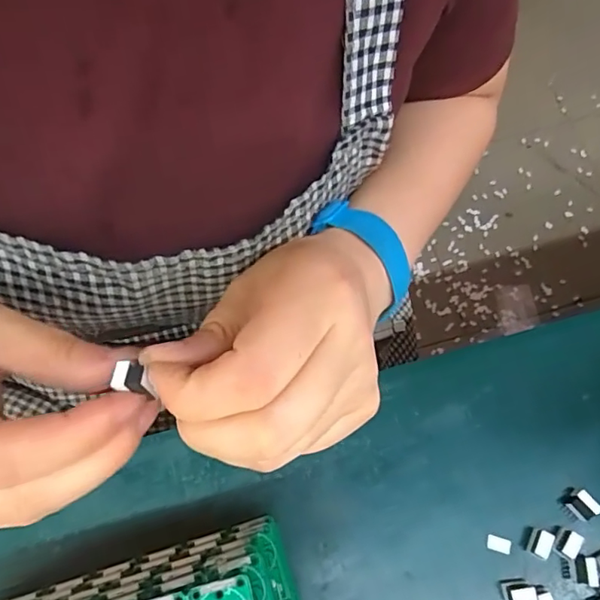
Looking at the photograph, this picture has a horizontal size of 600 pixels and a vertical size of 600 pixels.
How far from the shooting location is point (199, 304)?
24.4cm

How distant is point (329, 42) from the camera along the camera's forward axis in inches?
8.14

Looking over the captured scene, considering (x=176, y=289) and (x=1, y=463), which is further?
(x=176, y=289)

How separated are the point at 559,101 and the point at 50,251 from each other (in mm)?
1270

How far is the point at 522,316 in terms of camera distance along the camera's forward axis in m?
1.018

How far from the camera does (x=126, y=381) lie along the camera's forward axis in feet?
0.516

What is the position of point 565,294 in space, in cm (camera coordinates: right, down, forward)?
(52.7, -1.0, 103.5)

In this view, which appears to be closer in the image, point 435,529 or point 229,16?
point 229,16

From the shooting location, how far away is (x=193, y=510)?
26.2 cm

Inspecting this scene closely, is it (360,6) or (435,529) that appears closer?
(360,6)

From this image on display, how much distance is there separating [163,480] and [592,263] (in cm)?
104.8

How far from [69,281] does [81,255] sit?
20mm

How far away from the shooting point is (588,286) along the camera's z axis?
3.414 feet

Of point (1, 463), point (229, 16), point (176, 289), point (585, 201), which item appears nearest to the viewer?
point (1, 463)

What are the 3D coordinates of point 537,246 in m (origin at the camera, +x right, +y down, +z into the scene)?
(0.490, -0.109, 1.079)

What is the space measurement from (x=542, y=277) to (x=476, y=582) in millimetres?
915

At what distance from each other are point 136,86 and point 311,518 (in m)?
0.209

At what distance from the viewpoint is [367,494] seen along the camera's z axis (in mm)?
266

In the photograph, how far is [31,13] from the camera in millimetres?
177

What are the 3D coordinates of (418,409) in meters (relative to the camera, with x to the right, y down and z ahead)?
(0.063, 0.058, 0.278)

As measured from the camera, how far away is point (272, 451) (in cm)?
14.3

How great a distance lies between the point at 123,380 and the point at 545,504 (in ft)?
0.730

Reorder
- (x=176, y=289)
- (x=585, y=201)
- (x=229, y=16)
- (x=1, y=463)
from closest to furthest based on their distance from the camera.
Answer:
(x=1, y=463), (x=229, y=16), (x=176, y=289), (x=585, y=201)
